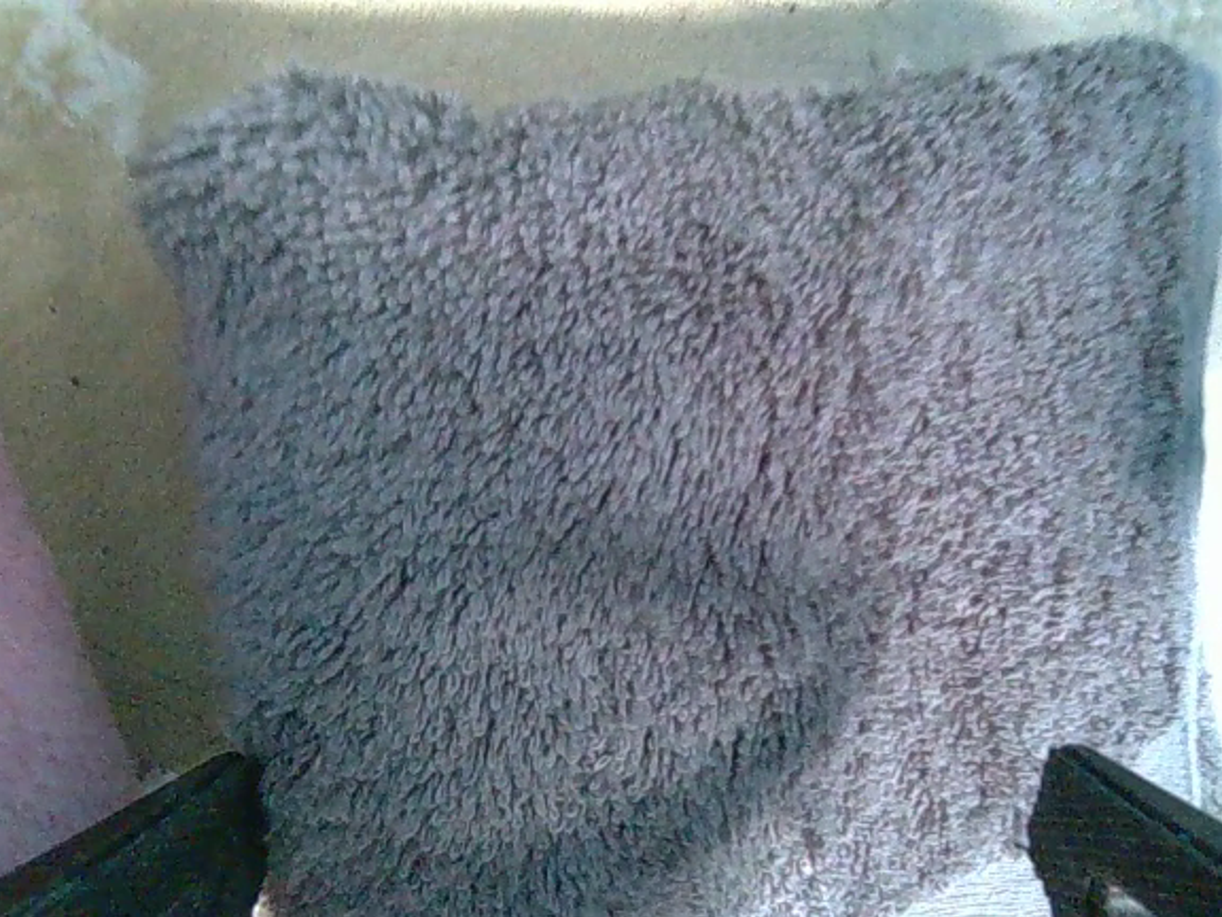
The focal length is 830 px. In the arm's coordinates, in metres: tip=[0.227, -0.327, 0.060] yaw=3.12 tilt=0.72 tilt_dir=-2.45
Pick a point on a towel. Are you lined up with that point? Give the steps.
Towel: pixel (699, 461)
Where the gripper would land, going straight down: (609, 775)
Error right in the picture: about 0.010 m
Error up in the picture: about 0.038 m
Picture right, in the arm's axes = (cos(yaw), sin(yaw)) = (cos(3.12), sin(3.12)) = (-1.000, 0.022)
Picture up, in the arm's axes = (-sin(yaw), cos(yaw)) = (-0.022, -1.000)
Move = error right * picture right + error up * picture up = 0.010 * (-1.000, 0.022) + 0.038 * (-0.022, -1.000) = (-0.011, -0.038) m
Target = tip + move = (0.227, -0.327) + (-0.011, -0.038) = (0.216, -0.365) m
Distance to move = sqrt((-0.011)^2 + (-0.038)^2) = 0.040 m
Lined up (within 0.02 m)? 0.040 >= 0.02, so no
